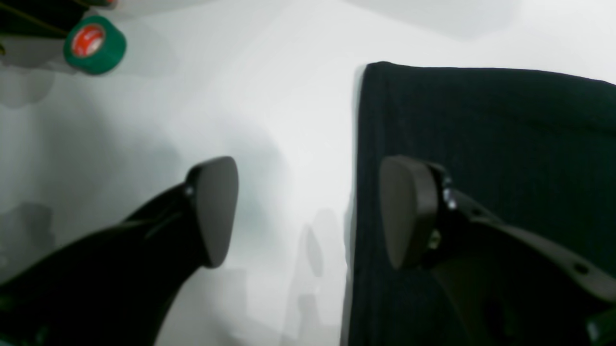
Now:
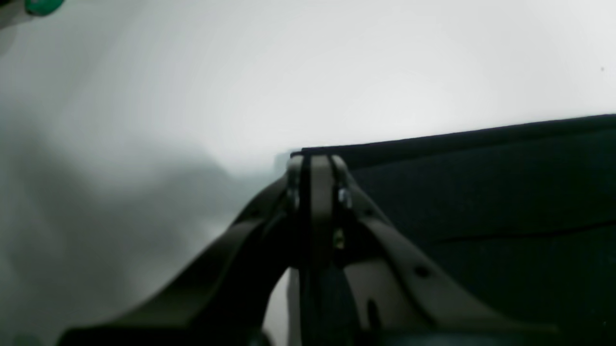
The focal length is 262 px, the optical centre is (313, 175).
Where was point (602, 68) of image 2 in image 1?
out of view
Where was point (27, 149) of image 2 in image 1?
[52, 212]
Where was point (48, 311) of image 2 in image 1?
out of view
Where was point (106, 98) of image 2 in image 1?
[138, 176]
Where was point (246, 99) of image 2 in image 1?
[280, 207]
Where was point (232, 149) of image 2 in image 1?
[257, 260]
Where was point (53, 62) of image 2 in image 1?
[94, 127]
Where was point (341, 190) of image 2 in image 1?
on the gripper
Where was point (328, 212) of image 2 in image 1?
moved
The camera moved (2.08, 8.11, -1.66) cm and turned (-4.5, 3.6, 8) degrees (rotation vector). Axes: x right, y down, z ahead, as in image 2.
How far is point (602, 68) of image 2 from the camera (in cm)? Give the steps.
Match in image 1: out of view, so can't triangulate
Depth ≈ 19.1 cm
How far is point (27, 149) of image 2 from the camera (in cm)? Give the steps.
Match in image 1: (52, 212)
Lens distortion: too large to triangulate
Depth ≈ 26.0 cm
